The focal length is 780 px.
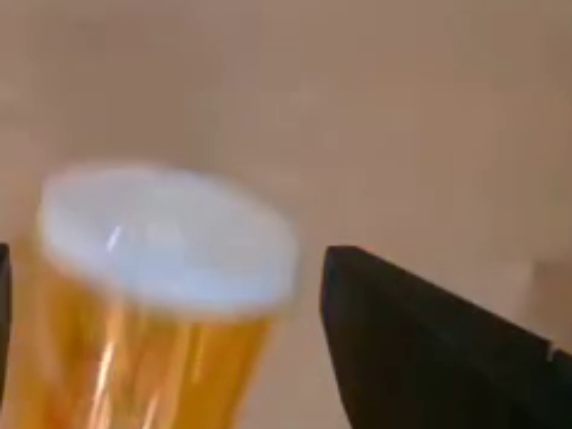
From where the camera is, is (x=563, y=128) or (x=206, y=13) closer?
(x=206, y=13)

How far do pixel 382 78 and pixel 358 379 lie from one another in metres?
0.086

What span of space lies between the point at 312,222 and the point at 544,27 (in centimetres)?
6.6

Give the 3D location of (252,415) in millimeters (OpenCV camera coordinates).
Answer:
(-9, 46, 188)

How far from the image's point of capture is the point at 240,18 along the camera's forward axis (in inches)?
5.97

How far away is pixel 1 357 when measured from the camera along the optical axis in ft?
0.301

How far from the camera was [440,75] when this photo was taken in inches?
6.96

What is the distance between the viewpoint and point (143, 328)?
124 mm

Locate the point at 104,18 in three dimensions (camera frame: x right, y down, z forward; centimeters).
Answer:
(-3.3, -3.6, 14.0)

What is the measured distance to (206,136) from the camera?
15.8 cm

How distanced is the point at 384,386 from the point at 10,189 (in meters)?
0.083

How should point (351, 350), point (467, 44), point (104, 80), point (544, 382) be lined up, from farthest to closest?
point (467, 44) → point (104, 80) → point (351, 350) → point (544, 382)

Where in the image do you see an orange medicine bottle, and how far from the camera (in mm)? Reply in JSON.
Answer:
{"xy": [143, 357], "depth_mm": 125}

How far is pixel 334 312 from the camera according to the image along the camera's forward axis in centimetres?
10.7

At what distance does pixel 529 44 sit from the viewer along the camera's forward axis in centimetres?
18.4

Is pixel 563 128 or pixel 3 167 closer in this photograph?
pixel 3 167

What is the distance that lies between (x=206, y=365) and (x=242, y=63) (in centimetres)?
6.0

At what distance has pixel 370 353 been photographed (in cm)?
9.7
